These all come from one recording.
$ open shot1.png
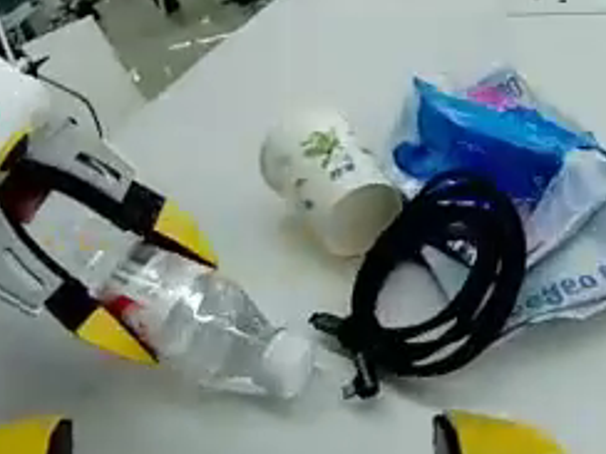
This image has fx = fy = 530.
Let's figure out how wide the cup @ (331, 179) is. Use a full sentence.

From the image, the width of the cup @ (331, 179) is estimated at 57 millimetres.

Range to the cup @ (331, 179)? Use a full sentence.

Relative to the camera, the cup @ (331, 179) sits at a depth of 291 millimetres.

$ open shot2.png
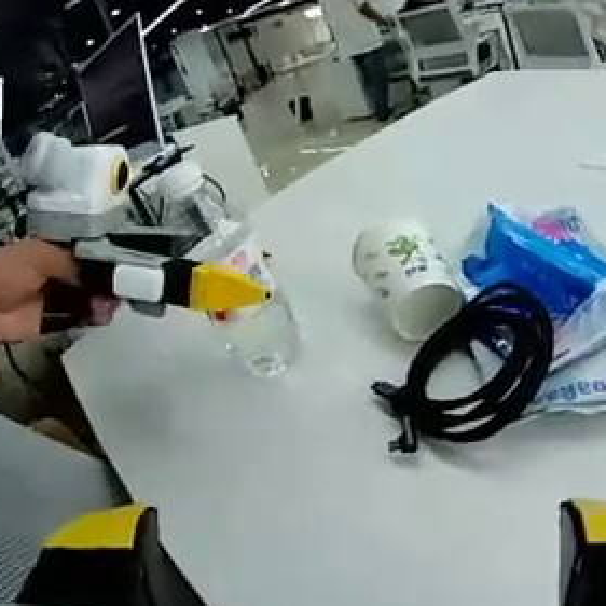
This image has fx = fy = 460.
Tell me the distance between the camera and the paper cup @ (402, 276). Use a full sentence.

From the look of it, the paper cup @ (402, 276) is 311 millimetres from the camera.

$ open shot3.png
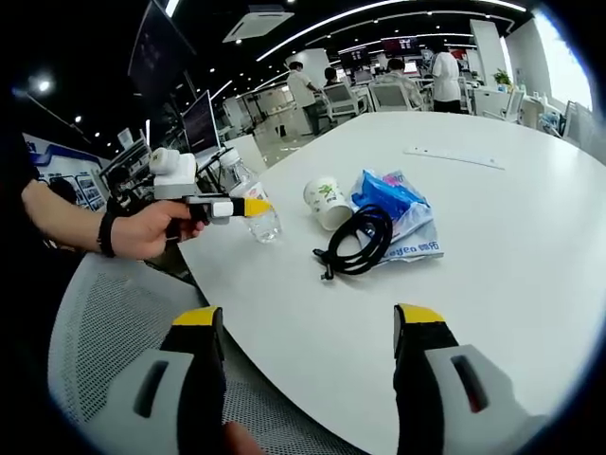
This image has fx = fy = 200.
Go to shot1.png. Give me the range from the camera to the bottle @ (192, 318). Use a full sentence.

The distance from the camera to the bottle @ (192, 318) comes out to 250 millimetres.

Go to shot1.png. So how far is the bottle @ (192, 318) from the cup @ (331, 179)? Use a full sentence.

The straight-line distance between the bottle @ (192, 318) and the cup @ (331, 179) is 109 millimetres.

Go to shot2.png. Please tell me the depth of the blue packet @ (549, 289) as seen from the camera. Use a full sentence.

The blue packet @ (549, 289) is at a depth of 282 millimetres.

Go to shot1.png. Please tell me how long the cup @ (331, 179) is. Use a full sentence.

The longest visible dimension of the cup @ (331, 179) is 93 millimetres.

